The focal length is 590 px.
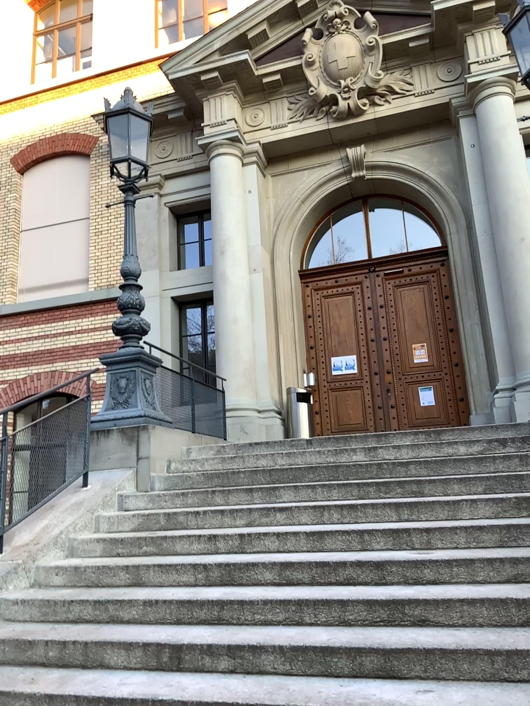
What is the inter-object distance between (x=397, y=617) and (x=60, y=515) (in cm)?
260

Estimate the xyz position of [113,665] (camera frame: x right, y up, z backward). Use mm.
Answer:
(-724, -1536, -2822)

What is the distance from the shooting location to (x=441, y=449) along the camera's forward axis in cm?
470

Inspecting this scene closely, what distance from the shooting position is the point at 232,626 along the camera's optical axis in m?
2.94

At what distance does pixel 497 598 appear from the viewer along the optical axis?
2818 millimetres

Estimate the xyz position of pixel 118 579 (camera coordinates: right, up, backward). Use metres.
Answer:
(-0.89, -1.43, -3.60)

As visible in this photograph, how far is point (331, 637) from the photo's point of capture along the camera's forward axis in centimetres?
267

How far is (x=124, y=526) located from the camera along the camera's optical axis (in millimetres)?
4305

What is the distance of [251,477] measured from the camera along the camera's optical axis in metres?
4.89

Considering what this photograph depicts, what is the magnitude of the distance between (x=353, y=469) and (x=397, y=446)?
50 cm

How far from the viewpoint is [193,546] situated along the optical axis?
3861 millimetres

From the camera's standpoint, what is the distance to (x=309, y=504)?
422 centimetres

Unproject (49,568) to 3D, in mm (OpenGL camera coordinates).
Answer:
(-1399, -1456, -3836)

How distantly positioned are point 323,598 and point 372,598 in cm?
26

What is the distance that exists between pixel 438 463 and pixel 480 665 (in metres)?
2.14

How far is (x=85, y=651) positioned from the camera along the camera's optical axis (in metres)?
2.94
